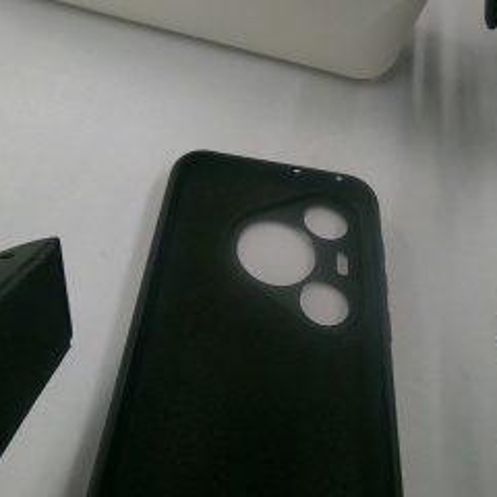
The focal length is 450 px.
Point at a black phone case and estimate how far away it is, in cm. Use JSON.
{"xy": [251, 406], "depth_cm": 13.0}
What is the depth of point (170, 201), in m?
0.162
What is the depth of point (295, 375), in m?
0.137
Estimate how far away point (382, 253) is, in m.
0.165
